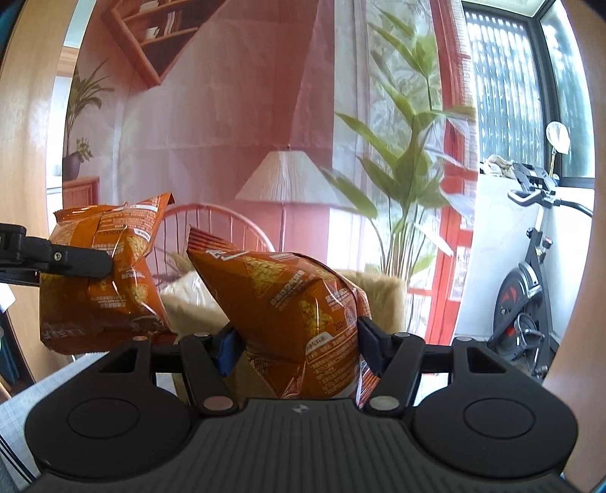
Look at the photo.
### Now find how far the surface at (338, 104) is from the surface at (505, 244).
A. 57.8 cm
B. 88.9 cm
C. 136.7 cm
C

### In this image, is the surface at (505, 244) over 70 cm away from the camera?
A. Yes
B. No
A

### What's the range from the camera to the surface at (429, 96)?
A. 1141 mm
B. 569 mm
B

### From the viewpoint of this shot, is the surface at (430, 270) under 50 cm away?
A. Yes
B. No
B

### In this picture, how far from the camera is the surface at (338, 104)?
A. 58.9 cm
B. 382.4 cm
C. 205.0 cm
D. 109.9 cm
A

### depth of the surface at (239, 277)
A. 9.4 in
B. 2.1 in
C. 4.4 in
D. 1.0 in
C

